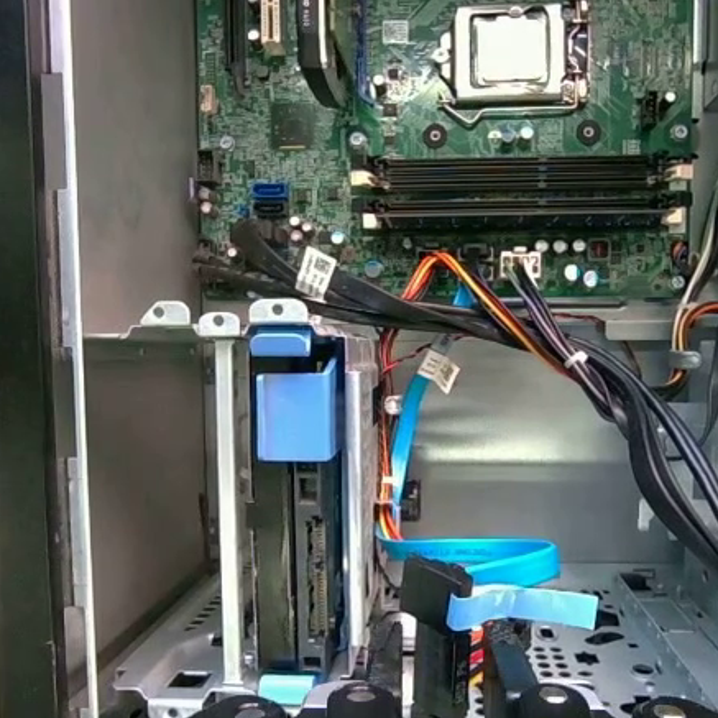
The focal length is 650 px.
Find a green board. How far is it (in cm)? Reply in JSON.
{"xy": [268, 133], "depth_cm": 32.6}
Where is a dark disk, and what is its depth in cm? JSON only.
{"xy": [432, 133], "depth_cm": 32.0}
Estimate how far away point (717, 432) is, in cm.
27.1
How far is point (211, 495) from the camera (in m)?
0.351
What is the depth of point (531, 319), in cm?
27.7
